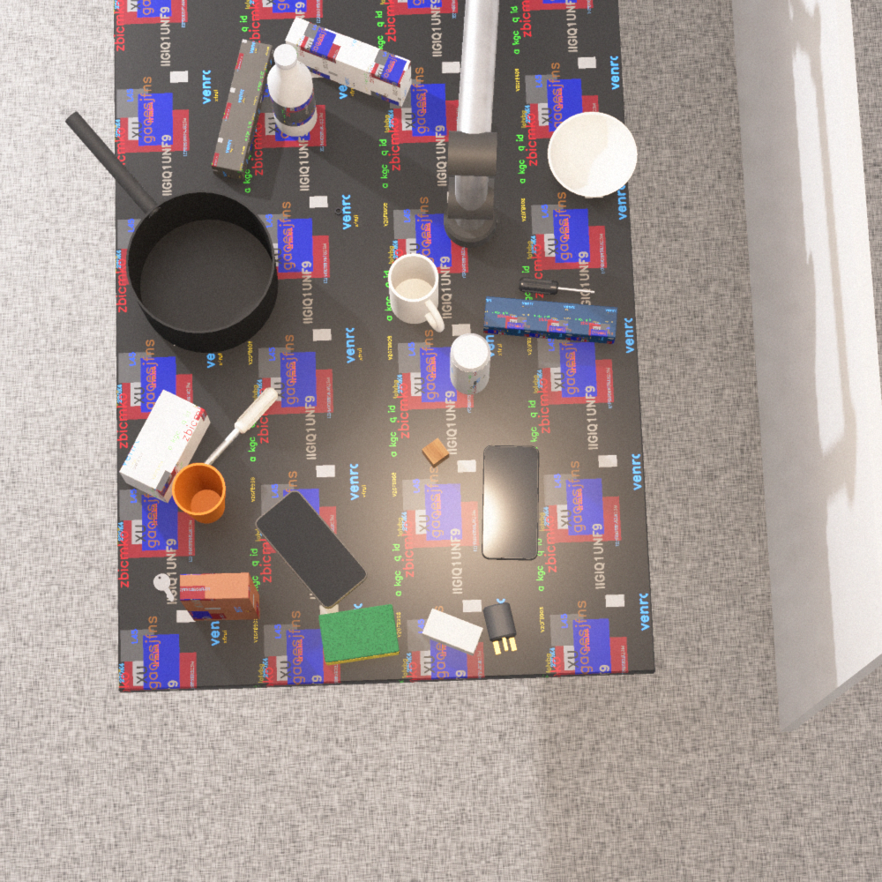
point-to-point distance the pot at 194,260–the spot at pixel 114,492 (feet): 2.7
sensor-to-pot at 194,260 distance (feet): 11.1
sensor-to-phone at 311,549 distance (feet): 10.8
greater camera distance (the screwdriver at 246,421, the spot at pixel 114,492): spot at pixel 114,492
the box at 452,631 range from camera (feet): 10.7
